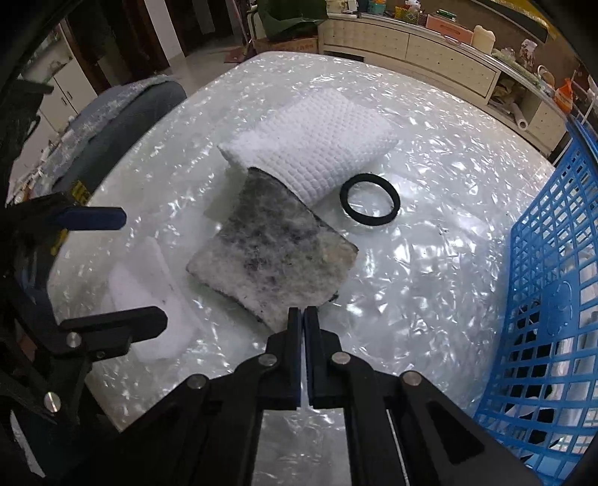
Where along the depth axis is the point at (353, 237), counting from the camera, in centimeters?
16.1 centimeters
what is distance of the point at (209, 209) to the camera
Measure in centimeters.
18.0 centimeters
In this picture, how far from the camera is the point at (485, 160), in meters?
0.186 meters
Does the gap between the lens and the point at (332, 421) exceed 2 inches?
Yes
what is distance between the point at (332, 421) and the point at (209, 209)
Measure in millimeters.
184 millimeters
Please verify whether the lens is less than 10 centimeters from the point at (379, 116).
No
